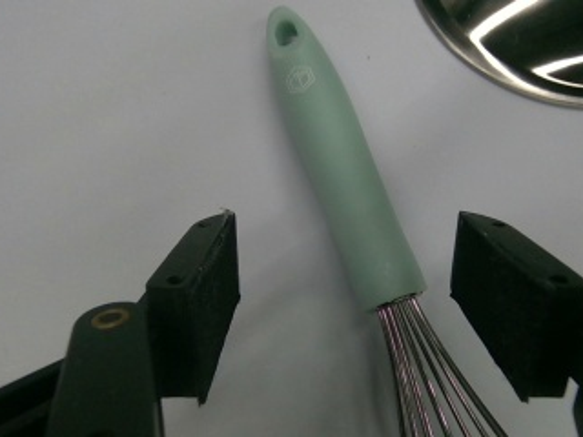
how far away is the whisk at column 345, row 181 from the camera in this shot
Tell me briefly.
Somewhere near 0.130 metres.
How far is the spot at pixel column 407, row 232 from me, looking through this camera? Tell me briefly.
Looks like 0.148 metres.
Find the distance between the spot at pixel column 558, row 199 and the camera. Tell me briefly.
Somewhere near 0.150 metres.
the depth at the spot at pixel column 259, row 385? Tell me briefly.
Approximately 0.134 metres.
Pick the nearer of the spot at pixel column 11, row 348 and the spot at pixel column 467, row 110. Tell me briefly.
The spot at pixel column 11, row 348 is the nearer one.
